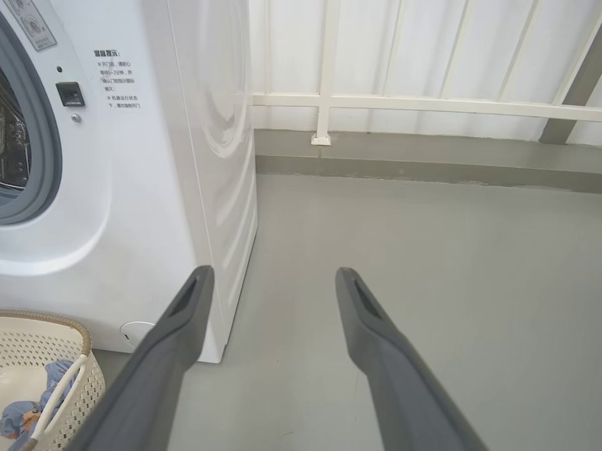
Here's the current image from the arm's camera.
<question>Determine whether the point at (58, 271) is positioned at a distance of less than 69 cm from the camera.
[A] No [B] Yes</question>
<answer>[B]</answer>
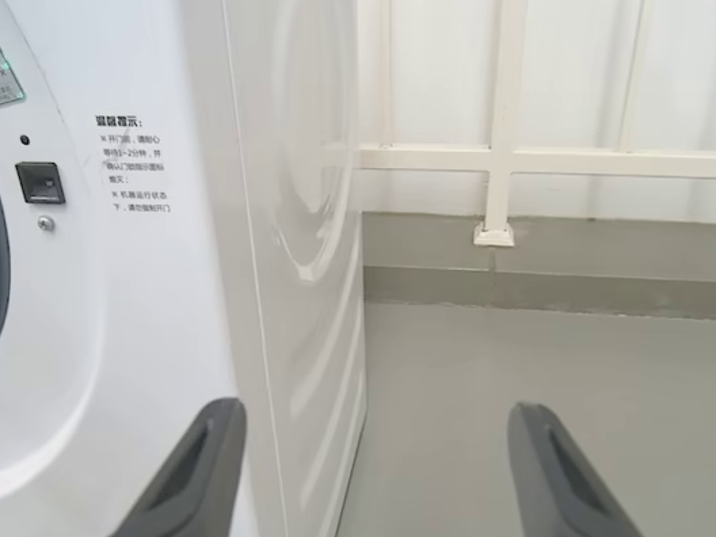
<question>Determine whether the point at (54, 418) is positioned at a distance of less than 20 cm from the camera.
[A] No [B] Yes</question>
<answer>[A]</answer>
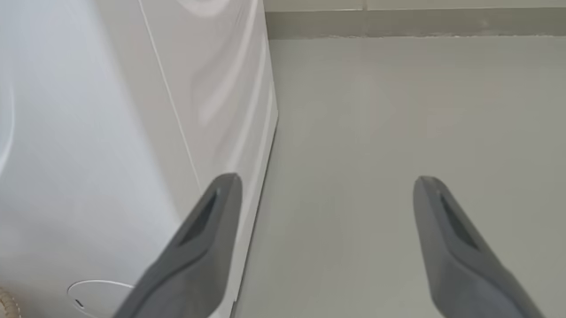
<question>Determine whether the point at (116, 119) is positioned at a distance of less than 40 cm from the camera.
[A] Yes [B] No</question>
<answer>[A]</answer>
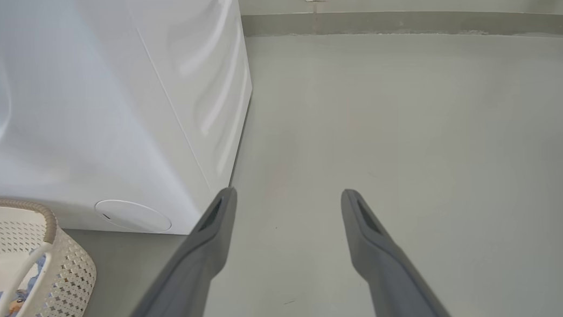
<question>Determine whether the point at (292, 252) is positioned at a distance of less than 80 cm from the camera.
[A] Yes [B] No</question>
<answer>[A]</answer>
